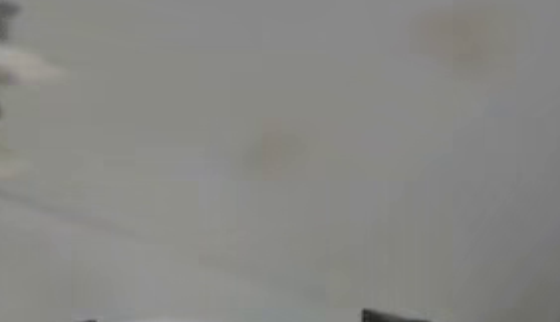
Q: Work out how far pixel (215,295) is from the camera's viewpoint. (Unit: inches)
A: about 25.6 inches
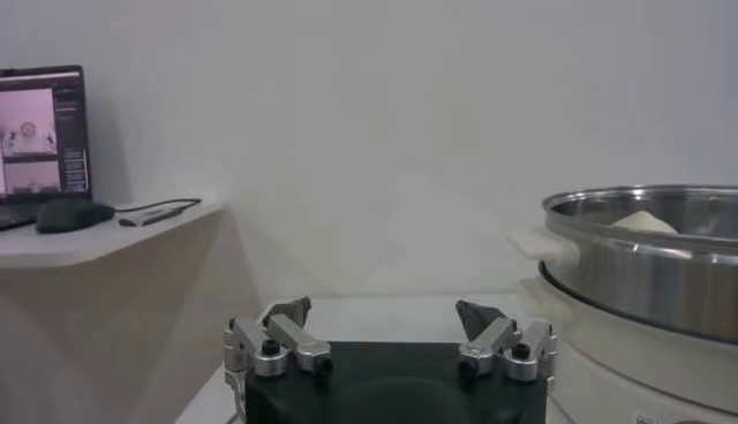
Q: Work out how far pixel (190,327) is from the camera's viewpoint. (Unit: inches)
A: about 30.8 inches
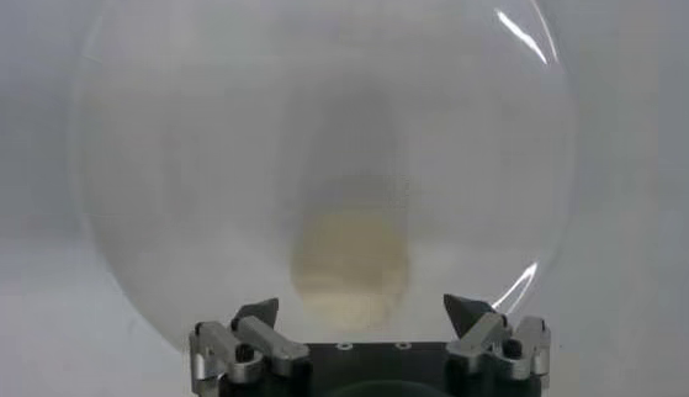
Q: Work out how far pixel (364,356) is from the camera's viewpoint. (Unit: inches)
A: about 6.1 inches
